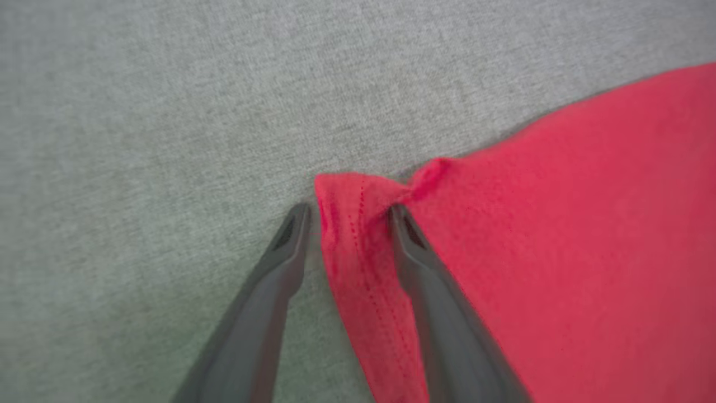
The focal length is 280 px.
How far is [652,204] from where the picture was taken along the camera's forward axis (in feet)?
0.36

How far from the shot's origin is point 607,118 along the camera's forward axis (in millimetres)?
109

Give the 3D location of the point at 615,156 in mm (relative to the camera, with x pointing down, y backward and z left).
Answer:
(-17, -110, -109)

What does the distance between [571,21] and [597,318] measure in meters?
0.12

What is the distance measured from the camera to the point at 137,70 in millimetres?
96

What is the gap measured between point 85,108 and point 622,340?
224 millimetres

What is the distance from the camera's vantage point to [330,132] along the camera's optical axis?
0.318 ft

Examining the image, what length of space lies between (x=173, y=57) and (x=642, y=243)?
0.657 ft

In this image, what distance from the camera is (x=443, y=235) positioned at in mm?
101

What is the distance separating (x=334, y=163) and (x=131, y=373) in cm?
9.9

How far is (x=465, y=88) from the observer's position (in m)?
0.10

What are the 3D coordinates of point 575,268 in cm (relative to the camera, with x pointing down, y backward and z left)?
(2.9, -10.4, -8.6)

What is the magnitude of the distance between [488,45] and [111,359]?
6.96 inches

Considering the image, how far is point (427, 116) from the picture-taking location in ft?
0.33

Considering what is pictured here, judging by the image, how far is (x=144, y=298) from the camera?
0.293ft

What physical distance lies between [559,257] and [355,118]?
0.10m

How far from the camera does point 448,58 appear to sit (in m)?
0.10

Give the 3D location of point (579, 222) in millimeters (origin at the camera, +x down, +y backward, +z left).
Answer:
(11, -106, -90)
